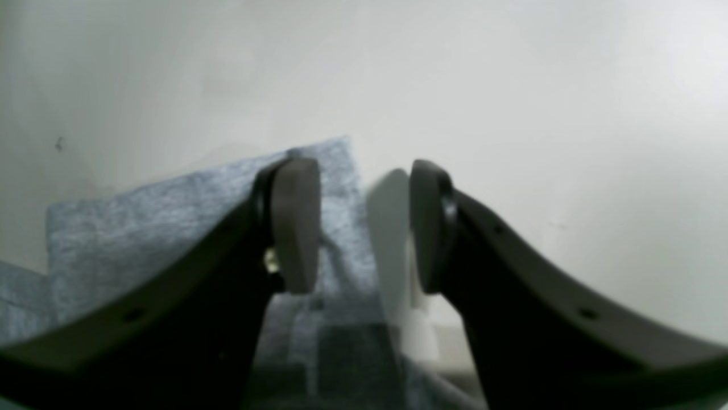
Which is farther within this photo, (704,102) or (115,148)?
(115,148)

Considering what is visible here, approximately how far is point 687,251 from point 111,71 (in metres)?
0.218

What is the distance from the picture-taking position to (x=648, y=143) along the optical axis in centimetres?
9.1

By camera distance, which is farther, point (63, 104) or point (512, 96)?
point (63, 104)

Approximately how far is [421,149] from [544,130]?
1.49 inches

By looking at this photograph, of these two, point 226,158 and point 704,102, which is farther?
point 226,158

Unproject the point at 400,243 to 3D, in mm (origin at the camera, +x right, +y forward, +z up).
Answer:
(13, 112, -14)

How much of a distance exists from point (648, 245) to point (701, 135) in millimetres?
34

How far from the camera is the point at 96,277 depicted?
0.435 ft

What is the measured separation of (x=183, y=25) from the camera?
121 millimetres

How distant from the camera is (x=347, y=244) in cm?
11.2

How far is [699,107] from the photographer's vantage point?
0.285ft

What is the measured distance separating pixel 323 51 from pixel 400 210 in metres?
0.063

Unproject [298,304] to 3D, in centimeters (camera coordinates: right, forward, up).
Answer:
(-2.5, 11.7, -3.7)

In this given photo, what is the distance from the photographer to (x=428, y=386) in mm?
111

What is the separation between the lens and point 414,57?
10.3 cm

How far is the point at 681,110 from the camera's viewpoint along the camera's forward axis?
8.8 centimetres

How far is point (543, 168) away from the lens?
9.8 centimetres

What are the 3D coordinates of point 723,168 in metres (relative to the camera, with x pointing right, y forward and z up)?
(0.103, 0.087, 0.011)

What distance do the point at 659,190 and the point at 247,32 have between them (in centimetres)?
14.7
